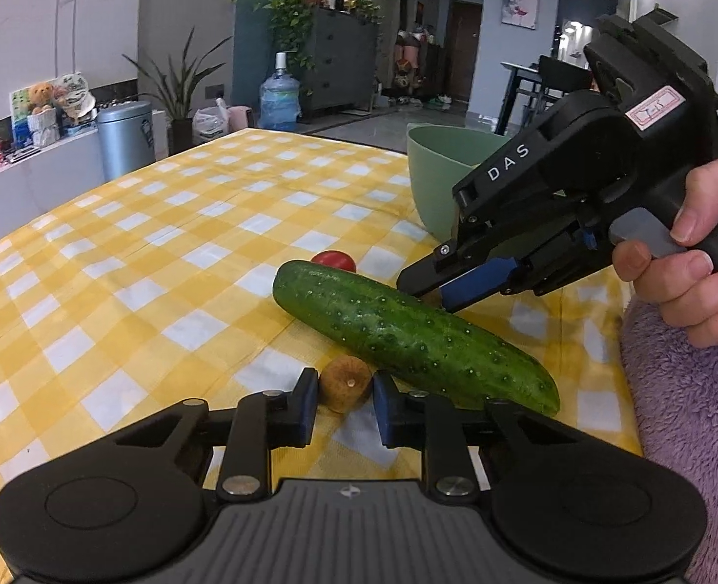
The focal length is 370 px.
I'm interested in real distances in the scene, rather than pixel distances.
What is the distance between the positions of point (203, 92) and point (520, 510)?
2.41 m

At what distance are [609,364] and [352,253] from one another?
0.20 m

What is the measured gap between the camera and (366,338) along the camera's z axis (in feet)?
0.53

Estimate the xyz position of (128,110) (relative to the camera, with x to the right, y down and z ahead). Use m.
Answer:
(-0.877, -0.696, 1.060)

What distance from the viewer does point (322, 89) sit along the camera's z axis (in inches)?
99.16

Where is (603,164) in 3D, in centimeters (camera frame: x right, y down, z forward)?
(10.0, -5.2, 11.7)

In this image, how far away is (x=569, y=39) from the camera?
3.02m

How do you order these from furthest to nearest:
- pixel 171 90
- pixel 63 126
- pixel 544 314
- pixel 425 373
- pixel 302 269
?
pixel 171 90 > pixel 63 126 > pixel 544 314 > pixel 302 269 > pixel 425 373

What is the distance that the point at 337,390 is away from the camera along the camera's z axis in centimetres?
14.3

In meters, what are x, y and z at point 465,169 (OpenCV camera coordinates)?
(0.068, -0.077, 0.214)

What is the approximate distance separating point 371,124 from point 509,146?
9.419 ft

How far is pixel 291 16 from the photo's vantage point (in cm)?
196.7

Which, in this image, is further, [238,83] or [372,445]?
[238,83]

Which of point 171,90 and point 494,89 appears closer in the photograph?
point 171,90

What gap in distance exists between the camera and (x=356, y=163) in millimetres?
444

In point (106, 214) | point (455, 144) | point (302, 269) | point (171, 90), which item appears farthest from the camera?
point (171, 90)

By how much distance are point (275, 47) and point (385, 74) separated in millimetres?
2163

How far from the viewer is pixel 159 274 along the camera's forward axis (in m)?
0.22

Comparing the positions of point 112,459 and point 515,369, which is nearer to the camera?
point 112,459

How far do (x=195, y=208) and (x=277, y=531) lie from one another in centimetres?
31.3

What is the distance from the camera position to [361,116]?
9.811 feet

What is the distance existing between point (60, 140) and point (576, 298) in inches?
68.53

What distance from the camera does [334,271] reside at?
182mm
